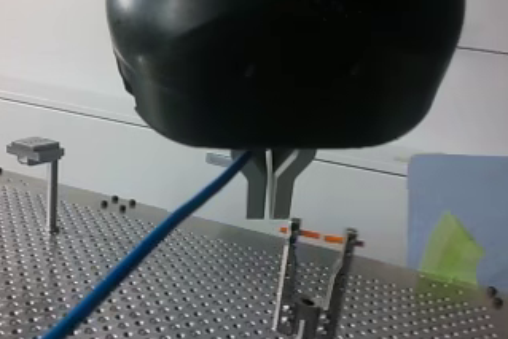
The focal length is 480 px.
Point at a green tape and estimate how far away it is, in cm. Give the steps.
Location: (453, 253)
Edge pixels: (447, 280), (463, 226)
Span in pixels = sqrt((463 - 447)**2 + (280 - 226)**2) = 56 px
Actual span ~ 7.2 cm
Distance from the camera = focal length * actual span / span in pixels = 480 * 7.2 / 56 = 61.7 cm
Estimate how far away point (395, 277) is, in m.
0.600
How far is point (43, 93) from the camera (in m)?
1.388
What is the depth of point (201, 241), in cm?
63.0
